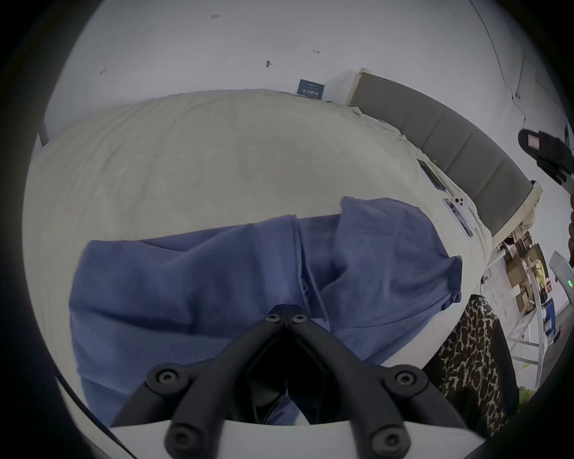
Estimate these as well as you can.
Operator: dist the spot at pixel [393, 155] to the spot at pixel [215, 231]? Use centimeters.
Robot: Somewhere around 55.4 cm.
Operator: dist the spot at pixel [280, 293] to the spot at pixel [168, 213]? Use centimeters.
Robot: Somewhere around 14.4 cm.
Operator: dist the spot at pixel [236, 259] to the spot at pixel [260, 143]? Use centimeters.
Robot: Somewhere around 23.7 cm.
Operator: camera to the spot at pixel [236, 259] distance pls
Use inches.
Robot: Somewhere near 5.4 in.
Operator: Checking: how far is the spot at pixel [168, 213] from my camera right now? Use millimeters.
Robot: Depth: 160 mm.
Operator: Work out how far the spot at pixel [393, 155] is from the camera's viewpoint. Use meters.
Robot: Roughly 0.453 m.
